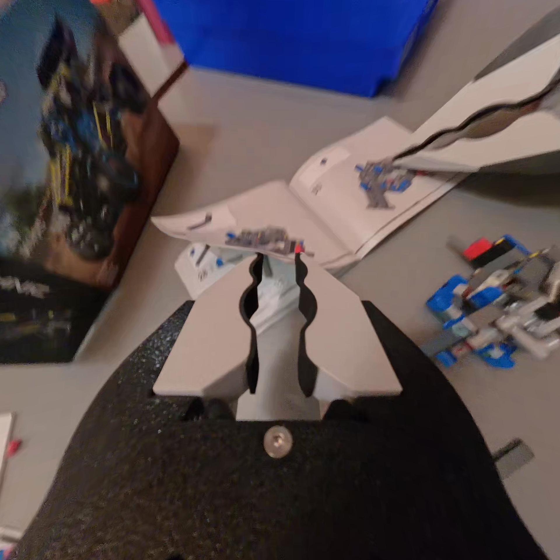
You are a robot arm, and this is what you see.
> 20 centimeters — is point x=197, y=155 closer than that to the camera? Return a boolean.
False
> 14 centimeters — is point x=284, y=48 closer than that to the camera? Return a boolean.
False
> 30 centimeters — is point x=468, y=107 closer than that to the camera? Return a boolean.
True
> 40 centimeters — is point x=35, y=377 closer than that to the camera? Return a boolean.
True
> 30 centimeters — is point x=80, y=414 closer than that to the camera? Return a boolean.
True
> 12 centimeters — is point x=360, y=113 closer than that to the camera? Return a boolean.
False
